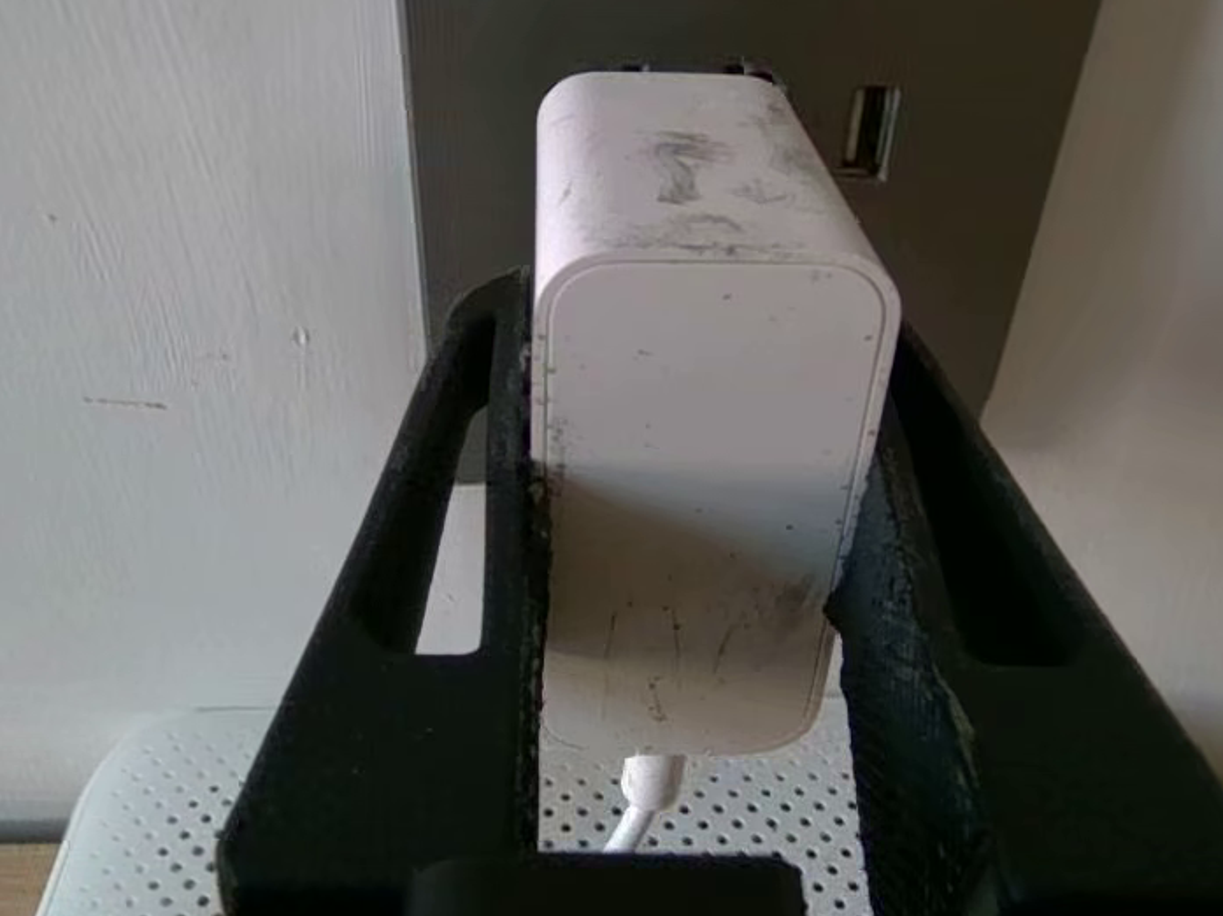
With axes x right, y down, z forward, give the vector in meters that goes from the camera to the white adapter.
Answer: [0.011, -0.004, 0.090]
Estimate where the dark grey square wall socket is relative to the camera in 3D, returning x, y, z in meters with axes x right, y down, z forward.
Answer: [0.041, -0.044, 0.143]
